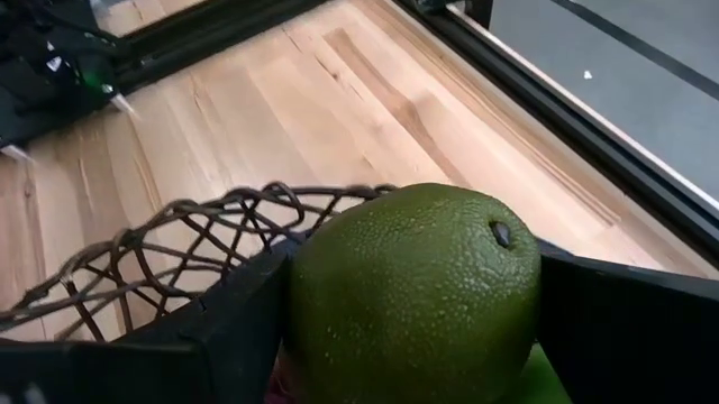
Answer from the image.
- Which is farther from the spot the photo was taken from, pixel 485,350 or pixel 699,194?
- pixel 699,194
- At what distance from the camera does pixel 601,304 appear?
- 2.8 inches
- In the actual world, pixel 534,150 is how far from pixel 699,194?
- 4.4 inches
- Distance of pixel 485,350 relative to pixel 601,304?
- 1.0 inches
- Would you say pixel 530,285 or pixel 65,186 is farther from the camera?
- pixel 65,186
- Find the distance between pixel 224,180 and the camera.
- 12.2 inches
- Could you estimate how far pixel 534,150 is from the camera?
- 11.5 inches
